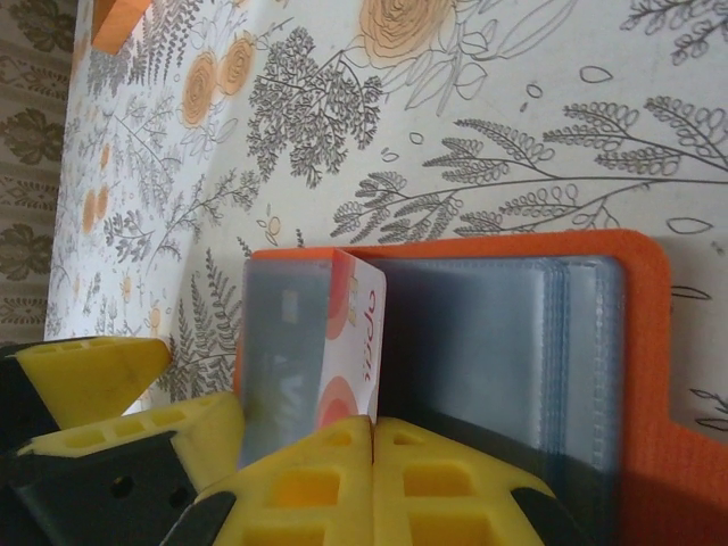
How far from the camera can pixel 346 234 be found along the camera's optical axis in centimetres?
14.4

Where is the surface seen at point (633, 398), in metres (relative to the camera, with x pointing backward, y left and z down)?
(-0.070, -0.043, 0.020)

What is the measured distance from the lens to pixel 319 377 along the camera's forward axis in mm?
130

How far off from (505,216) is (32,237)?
0.62 m

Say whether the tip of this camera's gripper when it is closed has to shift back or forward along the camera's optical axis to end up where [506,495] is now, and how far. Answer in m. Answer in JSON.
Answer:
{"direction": "back", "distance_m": 0.032}

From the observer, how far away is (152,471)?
12.3 cm

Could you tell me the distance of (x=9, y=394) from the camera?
0.624 feet

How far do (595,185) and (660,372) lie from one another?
0.131 ft

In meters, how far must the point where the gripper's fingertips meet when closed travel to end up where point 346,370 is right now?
0.02

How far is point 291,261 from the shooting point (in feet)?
0.48

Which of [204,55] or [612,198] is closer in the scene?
[612,198]

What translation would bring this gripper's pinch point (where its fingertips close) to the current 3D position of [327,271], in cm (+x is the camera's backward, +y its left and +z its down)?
(-3.8, 1.3, -3.6)

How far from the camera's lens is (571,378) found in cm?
7.4

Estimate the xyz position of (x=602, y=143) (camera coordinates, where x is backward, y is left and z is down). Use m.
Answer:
(-0.090, -0.048, -0.026)

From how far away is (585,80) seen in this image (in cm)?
9.4

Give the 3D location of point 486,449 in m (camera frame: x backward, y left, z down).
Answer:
(-0.086, -0.023, 0.034)

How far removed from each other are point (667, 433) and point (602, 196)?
1.80 inches

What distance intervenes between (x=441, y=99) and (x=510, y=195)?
0.117 feet

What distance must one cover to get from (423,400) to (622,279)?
1.88 inches

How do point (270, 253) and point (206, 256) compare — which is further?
point (206, 256)

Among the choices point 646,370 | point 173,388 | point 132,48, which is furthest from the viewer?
point 132,48

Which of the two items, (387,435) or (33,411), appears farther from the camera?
(33,411)

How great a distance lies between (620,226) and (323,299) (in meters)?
0.08

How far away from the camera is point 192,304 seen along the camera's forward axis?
0.22m

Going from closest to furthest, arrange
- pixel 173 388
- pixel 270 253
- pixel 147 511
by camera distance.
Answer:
pixel 147 511, pixel 270 253, pixel 173 388

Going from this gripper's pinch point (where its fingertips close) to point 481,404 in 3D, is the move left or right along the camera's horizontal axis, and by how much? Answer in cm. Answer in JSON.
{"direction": "right", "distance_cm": 2.1}

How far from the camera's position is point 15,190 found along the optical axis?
525mm
